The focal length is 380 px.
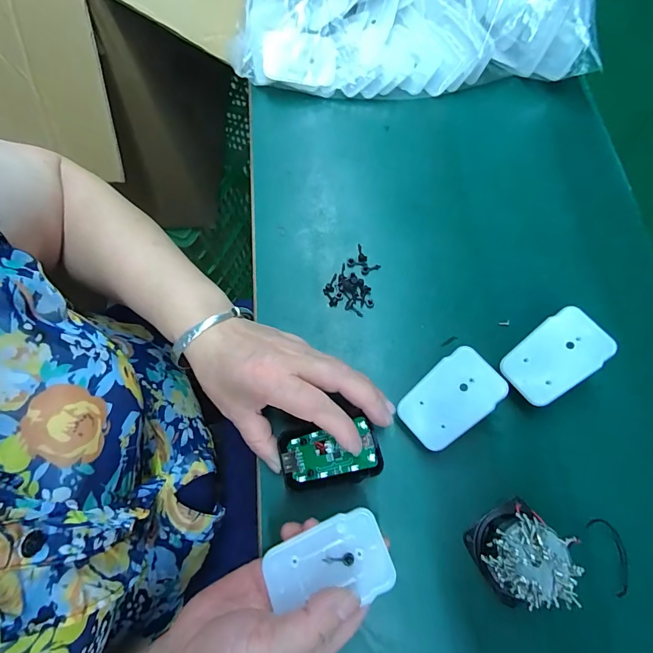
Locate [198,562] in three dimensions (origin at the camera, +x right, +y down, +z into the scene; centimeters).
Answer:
(-10.4, 19.2, 30.8)

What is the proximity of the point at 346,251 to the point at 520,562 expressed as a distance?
0.836 feet

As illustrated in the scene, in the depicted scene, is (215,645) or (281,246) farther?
(281,246)

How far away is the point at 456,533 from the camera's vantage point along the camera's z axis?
266 mm

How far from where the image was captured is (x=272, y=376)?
0.771ft

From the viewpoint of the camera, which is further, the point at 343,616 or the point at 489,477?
the point at 489,477

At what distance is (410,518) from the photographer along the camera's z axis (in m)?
0.271

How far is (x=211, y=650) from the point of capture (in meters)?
0.187

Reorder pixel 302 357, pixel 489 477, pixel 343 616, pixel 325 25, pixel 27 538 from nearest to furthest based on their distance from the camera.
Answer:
1. pixel 27 538
2. pixel 343 616
3. pixel 302 357
4. pixel 489 477
5. pixel 325 25

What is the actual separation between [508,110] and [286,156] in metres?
0.233

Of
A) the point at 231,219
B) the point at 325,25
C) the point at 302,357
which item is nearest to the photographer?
the point at 302,357

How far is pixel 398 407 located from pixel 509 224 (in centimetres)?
20.5

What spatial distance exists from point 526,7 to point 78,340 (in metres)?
0.452

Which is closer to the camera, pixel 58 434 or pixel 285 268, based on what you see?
pixel 58 434

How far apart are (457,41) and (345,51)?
0.112 m

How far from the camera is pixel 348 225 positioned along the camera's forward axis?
0.351m

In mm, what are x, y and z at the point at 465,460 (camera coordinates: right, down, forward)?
(103, 99, 281)

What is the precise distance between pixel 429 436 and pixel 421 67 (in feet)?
1.186

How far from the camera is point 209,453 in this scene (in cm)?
32.6

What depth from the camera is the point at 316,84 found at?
38.5 centimetres

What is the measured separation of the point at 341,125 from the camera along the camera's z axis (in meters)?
0.391

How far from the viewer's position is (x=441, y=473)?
0.280 meters

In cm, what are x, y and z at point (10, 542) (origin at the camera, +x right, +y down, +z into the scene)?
(-14.3, 9.8, 17.2)
